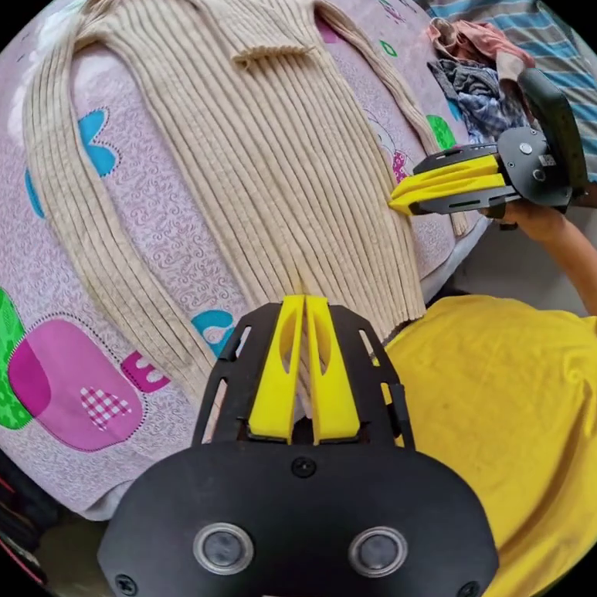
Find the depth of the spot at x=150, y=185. 0.134 m
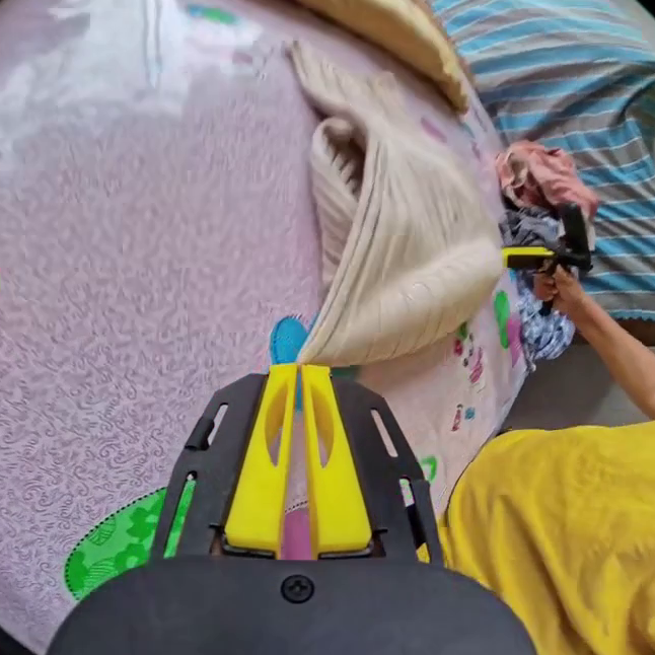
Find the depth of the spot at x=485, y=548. 0.268 m
